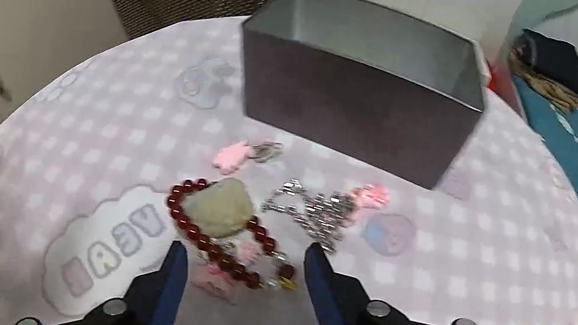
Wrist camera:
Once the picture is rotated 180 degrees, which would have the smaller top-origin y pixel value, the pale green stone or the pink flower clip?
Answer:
The pale green stone
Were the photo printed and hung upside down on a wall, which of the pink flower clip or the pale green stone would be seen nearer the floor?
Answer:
The pink flower clip
